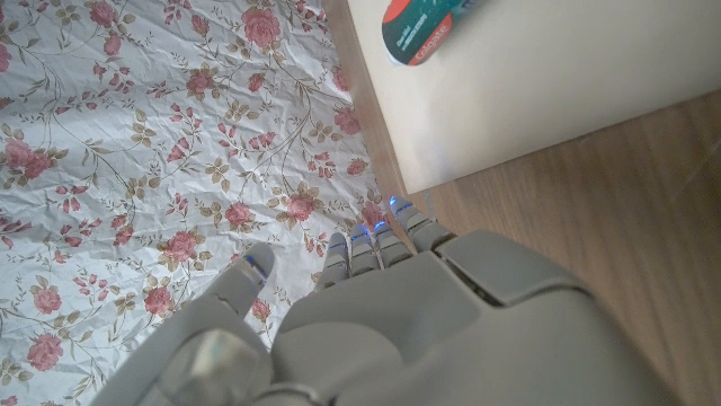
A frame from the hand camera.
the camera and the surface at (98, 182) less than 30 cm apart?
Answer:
No
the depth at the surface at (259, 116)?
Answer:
About 53.6 cm
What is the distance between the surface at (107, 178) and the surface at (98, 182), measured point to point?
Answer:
About 1.7 cm
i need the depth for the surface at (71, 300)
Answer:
About 48.4 cm
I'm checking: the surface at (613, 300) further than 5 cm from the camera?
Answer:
Yes
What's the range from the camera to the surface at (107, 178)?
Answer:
About 50.8 cm
